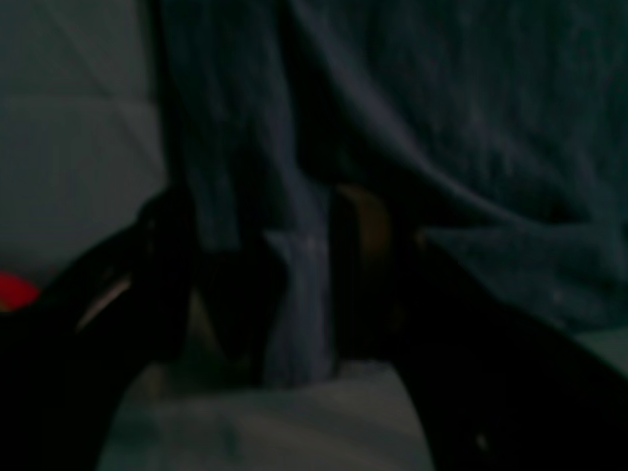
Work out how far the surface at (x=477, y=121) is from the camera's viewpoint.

roughly 161 millimeters

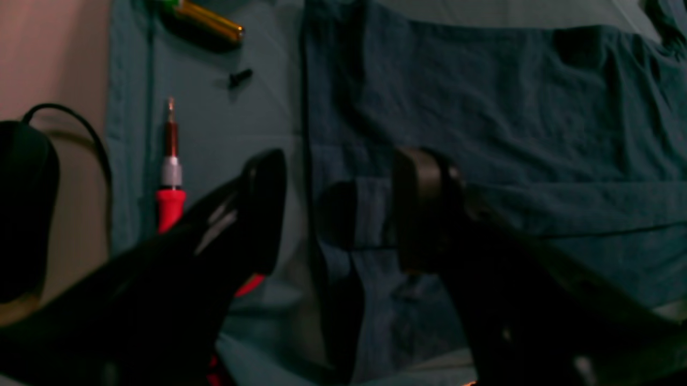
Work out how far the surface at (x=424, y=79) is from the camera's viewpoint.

roughly 237 millimeters

